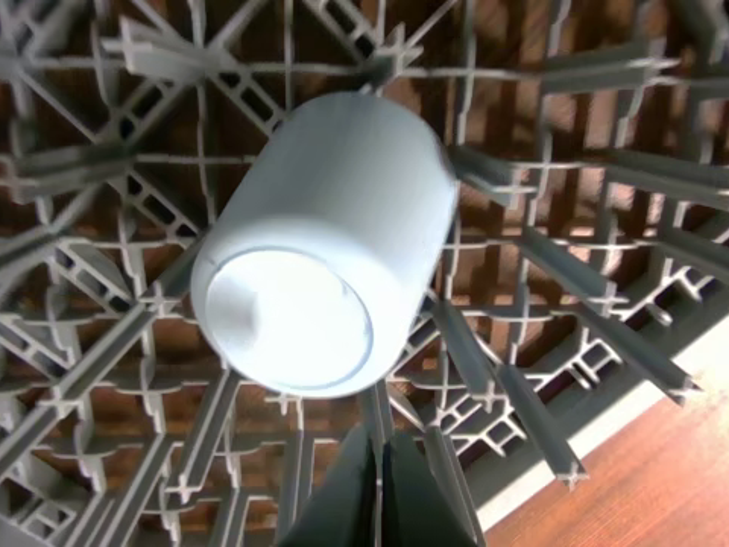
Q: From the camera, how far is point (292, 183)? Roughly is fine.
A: It's 5 inches away.
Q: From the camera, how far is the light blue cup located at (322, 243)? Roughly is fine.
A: It's 5 inches away.
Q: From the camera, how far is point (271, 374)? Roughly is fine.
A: It's 5 inches away.
